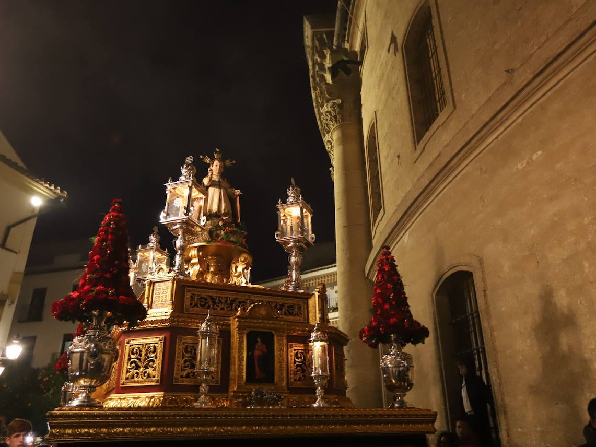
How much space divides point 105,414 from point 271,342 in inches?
94.2

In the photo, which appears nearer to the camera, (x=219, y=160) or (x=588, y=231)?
(x=588, y=231)

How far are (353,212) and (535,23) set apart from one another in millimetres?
8487

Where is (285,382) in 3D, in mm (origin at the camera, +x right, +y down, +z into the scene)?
(-141, 1874, 5513)

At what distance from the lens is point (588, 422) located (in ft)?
13.7

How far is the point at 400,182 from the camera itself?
10.1m

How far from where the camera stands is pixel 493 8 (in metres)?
6.68

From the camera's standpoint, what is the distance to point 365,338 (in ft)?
18.2

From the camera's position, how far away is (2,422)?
276 centimetres

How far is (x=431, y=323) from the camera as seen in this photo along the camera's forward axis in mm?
7962

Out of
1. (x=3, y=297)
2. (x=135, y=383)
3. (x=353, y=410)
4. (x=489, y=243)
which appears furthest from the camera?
(x=3, y=297)

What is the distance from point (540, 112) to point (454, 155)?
1745 mm

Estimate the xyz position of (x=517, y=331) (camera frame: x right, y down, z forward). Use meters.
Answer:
(2.61, 1.28, 5.56)

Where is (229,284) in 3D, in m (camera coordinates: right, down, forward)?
(-0.90, 0.81, 6.15)

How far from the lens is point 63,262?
27.7 m

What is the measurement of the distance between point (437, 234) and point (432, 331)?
1645mm

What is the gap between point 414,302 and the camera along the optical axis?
884 cm

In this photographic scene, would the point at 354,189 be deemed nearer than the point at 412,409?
No

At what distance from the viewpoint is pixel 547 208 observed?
517 cm

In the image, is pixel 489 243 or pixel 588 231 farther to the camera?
pixel 489 243

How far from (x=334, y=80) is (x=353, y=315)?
793cm

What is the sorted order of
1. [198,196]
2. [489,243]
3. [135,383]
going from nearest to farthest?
[135,383]
[489,243]
[198,196]

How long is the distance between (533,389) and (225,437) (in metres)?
3.49
